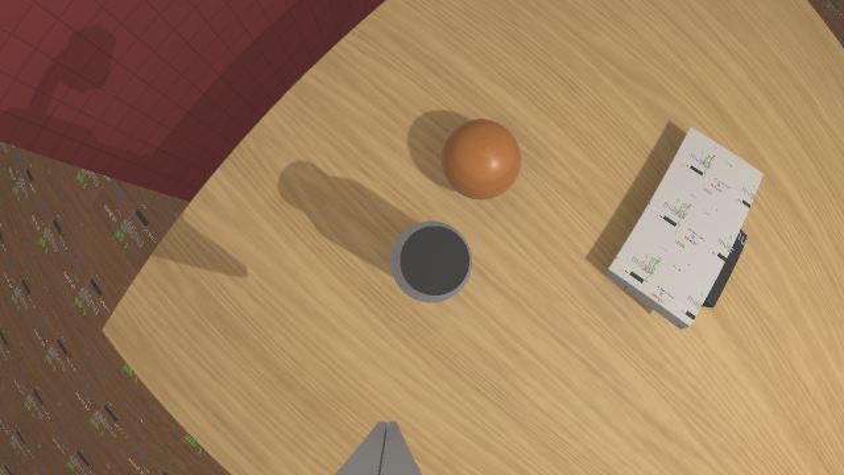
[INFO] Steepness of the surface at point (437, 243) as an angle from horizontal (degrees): 0 deg
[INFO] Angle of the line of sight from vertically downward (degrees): 4 deg
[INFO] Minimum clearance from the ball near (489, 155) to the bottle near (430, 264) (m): 0.031 m
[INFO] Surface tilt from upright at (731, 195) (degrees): 67 deg
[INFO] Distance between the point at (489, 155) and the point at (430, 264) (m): 0.109 m
